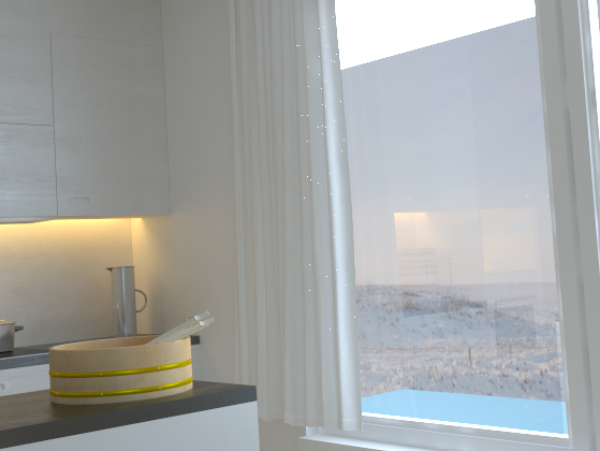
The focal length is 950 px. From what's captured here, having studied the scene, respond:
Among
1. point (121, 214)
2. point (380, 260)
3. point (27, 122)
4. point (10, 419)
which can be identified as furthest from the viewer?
point (121, 214)

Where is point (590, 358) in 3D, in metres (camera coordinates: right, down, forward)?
(0.94, 0.43, 3.03)

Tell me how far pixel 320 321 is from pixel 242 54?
1.27m

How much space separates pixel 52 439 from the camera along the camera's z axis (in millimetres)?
2218

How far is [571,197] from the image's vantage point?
3.08 meters

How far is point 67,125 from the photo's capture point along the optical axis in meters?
4.48

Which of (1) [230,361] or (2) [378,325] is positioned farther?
(1) [230,361]

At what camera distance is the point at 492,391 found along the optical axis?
3.38 m

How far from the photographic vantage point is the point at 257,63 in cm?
412

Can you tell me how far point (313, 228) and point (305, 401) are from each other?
0.69 metres

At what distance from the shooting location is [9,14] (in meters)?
4.33

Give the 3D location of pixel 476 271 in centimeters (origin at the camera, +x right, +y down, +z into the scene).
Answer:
(64, 17, 342)

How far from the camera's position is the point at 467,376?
11.4ft

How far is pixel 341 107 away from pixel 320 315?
2.72 ft

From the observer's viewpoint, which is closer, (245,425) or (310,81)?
(245,425)

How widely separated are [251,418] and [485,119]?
144cm

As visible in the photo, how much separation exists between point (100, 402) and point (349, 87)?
192 centimetres

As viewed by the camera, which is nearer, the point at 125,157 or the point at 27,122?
the point at 27,122

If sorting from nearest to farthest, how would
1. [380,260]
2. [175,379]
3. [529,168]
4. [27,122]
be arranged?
[175,379] → [529,168] → [380,260] → [27,122]

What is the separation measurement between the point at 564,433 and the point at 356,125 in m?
1.48

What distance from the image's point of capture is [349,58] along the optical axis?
3.91 meters

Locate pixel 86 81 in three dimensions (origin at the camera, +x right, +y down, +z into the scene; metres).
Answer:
(-1.01, -0.69, 4.55)

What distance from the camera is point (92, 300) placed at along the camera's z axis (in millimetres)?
4937
